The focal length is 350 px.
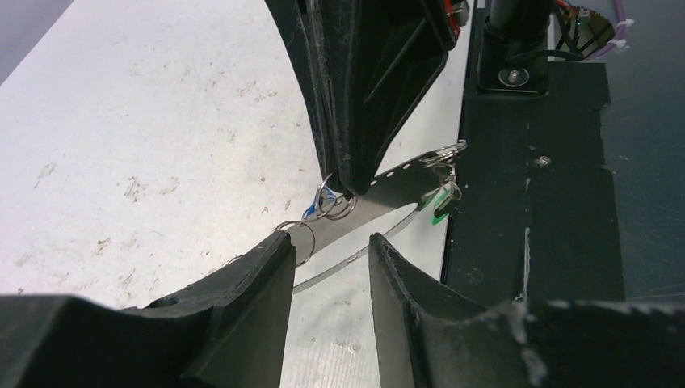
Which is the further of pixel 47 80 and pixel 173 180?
pixel 47 80

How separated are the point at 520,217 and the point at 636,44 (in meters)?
0.250

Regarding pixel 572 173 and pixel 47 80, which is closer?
pixel 572 173

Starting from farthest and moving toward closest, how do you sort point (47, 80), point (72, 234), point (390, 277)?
point (47, 80), point (72, 234), point (390, 277)

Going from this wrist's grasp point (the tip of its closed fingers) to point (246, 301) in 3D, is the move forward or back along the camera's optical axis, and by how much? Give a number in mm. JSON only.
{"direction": "back", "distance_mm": 69}

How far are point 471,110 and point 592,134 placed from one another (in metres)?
0.115

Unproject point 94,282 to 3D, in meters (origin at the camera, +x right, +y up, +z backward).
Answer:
(-0.253, -0.086, -0.355)

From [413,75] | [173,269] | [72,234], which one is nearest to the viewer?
[413,75]

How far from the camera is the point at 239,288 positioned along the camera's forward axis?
84 millimetres

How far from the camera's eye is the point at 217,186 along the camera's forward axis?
15.09 inches

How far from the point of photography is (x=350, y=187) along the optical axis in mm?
149

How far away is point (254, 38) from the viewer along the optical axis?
0.492m

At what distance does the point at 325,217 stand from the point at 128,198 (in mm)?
335

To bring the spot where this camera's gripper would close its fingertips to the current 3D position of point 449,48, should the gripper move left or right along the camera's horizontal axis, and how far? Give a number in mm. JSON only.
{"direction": "right", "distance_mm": 56}

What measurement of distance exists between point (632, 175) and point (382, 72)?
29.4 centimetres

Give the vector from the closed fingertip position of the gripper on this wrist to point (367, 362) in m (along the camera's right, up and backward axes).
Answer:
(0.027, -0.114, -0.128)

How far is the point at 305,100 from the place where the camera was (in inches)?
5.91

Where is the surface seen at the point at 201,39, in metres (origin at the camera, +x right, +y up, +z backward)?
(-0.205, 0.235, -0.513)

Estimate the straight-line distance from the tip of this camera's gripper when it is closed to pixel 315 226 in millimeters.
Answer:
14

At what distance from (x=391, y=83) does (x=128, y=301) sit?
331 millimetres

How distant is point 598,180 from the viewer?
311 mm

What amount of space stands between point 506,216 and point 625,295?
0.339 ft

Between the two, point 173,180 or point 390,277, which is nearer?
point 390,277

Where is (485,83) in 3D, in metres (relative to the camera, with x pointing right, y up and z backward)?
(0.157, 0.124, -0.376)

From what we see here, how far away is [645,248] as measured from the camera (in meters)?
0.279

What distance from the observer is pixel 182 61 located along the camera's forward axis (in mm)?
496

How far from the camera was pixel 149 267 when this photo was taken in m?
0.352
